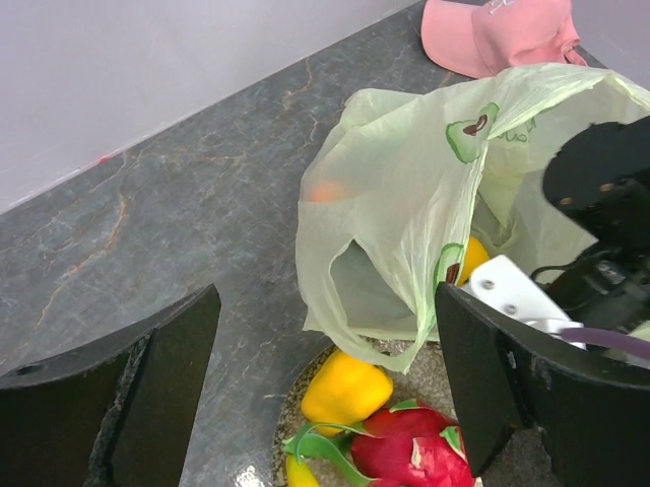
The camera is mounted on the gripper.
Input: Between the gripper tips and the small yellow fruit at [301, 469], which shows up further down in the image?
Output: The small yellow fruit at [301, 469].
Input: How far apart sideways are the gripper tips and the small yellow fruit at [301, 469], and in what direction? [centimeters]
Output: 2.5 cm left.
